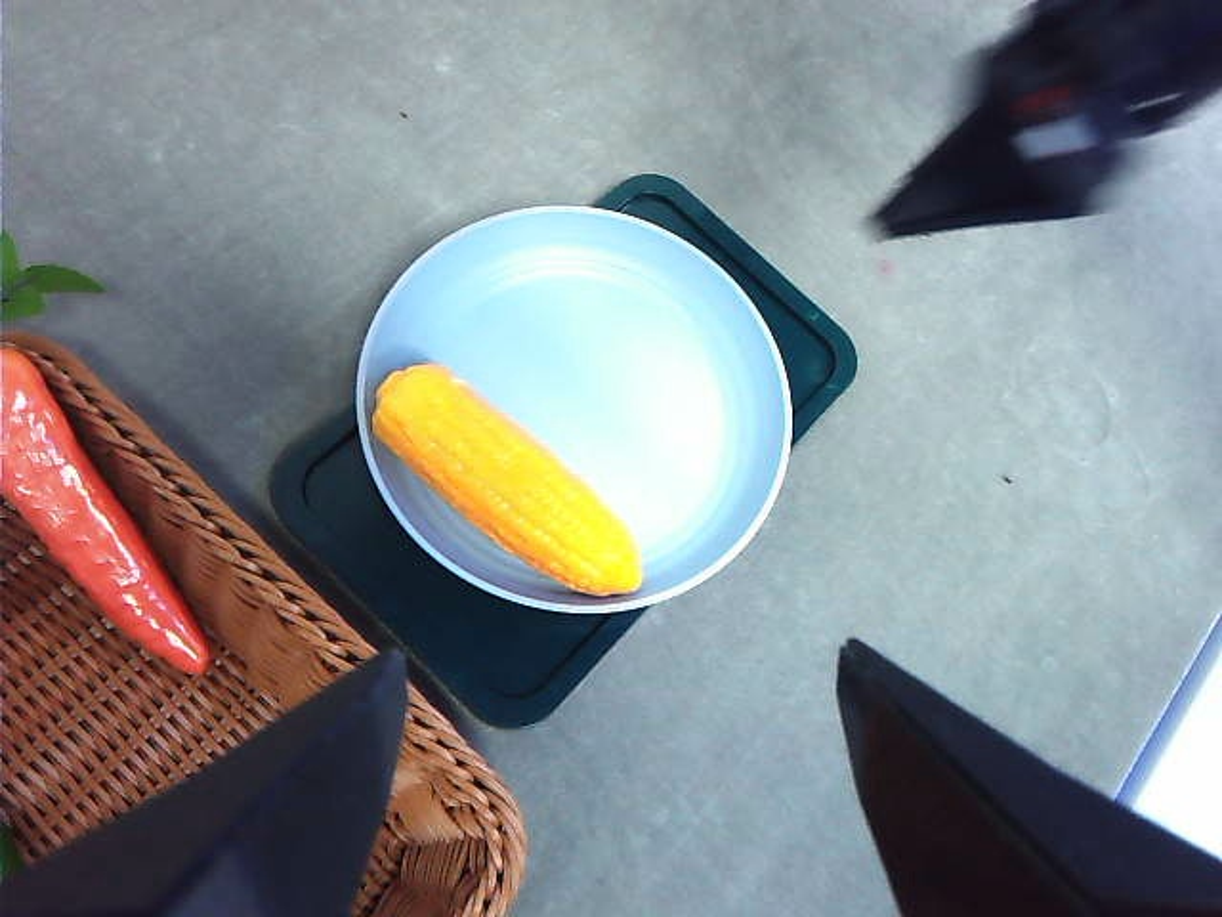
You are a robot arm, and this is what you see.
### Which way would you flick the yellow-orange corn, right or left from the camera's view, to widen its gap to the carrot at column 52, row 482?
Right

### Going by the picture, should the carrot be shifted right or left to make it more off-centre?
Left

